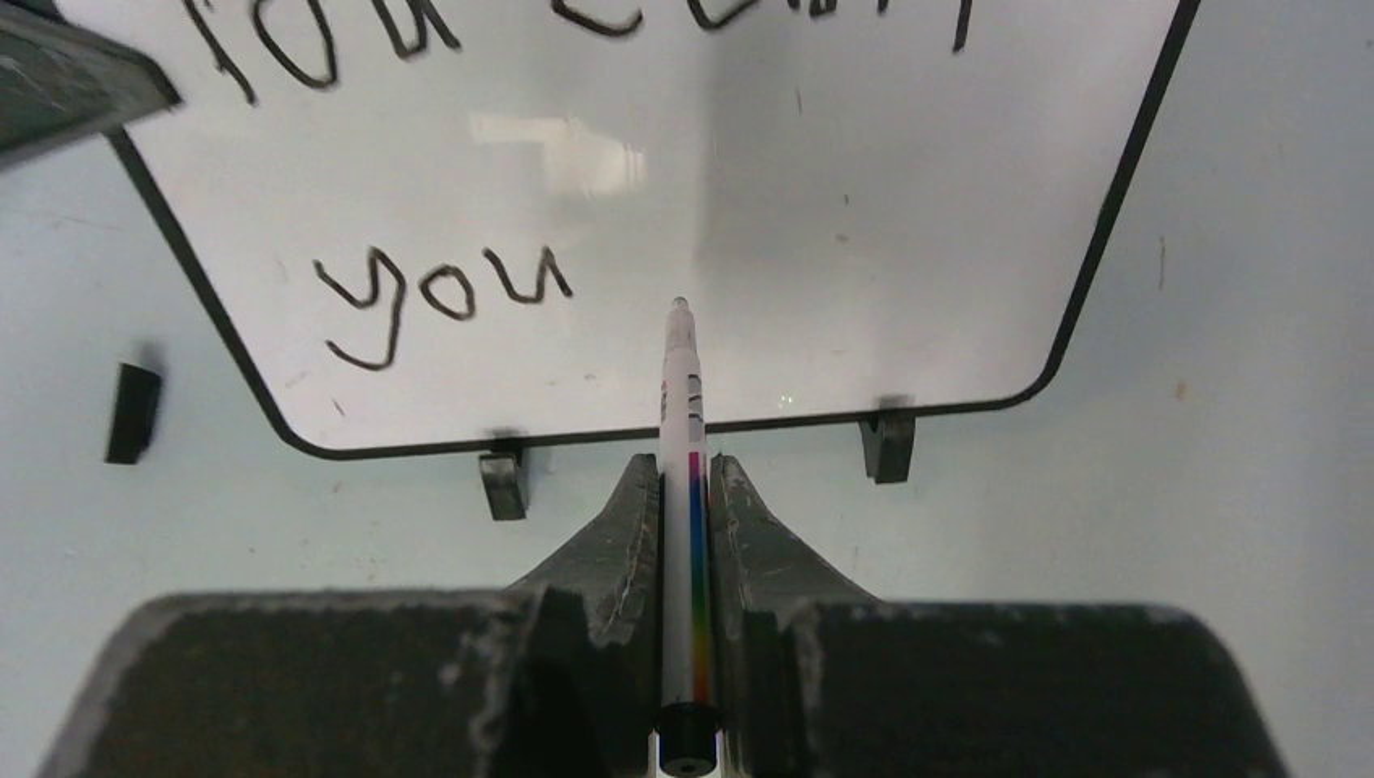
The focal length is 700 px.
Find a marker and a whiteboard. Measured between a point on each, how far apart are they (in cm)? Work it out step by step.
Marker: at (689, 717), depth ≈ 8.7 cm
Whiteboard: at (832, 166), depth ≈ 20.7 cm
Gap in the image plane ≈ 11.6 cm
Depth gap = 20.7 − 8.7 = 12.0 cm
Total distance = √(gap in the image plane² + depth gap²) = √(11.6² + 12.0²) = 16.7 cm
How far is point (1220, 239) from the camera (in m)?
0.305
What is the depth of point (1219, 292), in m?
0.301
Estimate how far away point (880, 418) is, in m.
0.263
